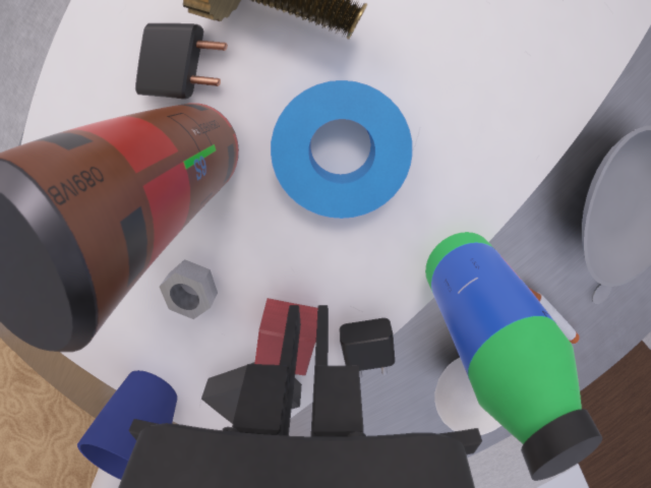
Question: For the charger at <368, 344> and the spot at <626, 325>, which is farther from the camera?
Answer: the spot at <626, 325>

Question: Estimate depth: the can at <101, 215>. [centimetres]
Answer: 5.9 centimetres

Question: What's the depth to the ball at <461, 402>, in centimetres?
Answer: 19.6 centimetres

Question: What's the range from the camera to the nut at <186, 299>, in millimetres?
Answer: 207 millimetres

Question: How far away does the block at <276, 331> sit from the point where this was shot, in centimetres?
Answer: 18.5 centimetres

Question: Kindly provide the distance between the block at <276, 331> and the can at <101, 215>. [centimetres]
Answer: 14.0 centimetres

